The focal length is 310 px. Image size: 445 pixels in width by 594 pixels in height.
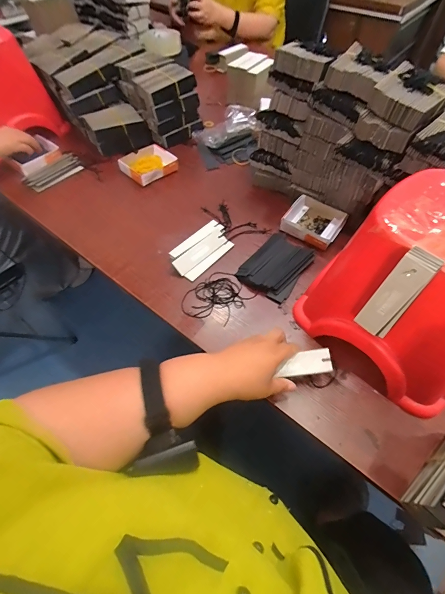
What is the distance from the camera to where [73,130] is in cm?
88.2

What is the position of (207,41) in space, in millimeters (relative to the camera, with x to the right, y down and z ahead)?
(-67, -1104, 1360)

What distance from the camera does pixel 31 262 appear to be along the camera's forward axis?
3.531ft

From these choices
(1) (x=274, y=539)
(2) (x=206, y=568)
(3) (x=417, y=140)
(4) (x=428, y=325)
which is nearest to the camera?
(2) (x=206, y=568)

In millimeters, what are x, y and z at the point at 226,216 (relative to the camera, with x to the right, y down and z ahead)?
(9, -182, 715)

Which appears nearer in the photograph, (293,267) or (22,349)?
(293,267)

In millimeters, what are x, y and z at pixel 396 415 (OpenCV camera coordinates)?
(256, 174, 462)

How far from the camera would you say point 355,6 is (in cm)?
165.6

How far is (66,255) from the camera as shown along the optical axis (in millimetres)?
1210

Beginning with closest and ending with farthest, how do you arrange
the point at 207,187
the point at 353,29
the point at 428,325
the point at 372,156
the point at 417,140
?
the point at 428,325, the point at 417,140, the point at 372,156, the point at 207,187, the point at 353,29

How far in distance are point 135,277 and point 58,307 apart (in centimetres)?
92.9

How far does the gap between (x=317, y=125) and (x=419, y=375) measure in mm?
487

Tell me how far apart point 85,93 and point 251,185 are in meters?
0.482

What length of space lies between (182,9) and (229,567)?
1.725 m

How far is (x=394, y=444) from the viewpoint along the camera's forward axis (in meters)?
0.436

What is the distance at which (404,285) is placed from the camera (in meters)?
0.338

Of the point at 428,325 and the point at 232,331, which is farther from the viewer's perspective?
the point at 232,331

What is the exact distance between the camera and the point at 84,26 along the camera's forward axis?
981 millimetres

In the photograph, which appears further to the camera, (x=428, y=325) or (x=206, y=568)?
(x=428, y=325)

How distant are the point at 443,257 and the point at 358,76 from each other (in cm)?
39.4

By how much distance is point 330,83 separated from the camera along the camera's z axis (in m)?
0.574

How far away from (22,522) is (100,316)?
1.243 meters

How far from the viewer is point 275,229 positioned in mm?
685
